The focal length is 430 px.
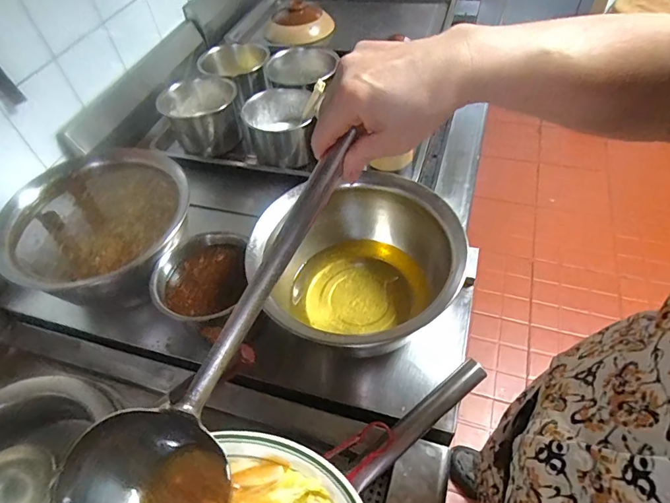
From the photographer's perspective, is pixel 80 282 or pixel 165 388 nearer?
pixel 80 282

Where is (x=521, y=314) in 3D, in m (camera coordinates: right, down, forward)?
(0.658, 0.222, 1.526)

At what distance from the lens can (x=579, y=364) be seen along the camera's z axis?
327mm

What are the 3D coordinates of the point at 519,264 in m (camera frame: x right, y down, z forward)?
(0.700, 0.049, 1.640)

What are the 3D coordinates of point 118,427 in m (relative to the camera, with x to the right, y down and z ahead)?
(-0.181, 0.147, 0.360)

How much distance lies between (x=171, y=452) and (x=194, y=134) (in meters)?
0.695

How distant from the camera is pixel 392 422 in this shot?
1.898 ft

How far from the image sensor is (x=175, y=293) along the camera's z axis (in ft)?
2.081

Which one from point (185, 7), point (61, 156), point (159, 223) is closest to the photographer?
point (159, 223)

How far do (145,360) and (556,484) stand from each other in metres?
0.600

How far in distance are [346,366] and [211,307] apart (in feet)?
0.744

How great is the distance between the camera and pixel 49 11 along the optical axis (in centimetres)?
107.7

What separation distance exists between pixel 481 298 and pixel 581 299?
34.8 cm

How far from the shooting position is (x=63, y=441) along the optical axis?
0.667 meters

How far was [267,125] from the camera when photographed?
0.915m

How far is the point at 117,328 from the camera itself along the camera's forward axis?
723mm

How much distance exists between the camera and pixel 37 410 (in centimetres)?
67.0

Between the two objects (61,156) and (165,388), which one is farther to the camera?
(61,156)

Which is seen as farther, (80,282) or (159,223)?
(159,223)

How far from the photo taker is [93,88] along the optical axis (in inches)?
36.84

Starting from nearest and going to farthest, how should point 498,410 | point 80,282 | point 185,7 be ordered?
1. point 80,282
2. point 185,7
3. point 498,410

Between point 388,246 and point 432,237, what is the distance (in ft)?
0.301

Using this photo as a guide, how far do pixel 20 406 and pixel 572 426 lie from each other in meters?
0.735
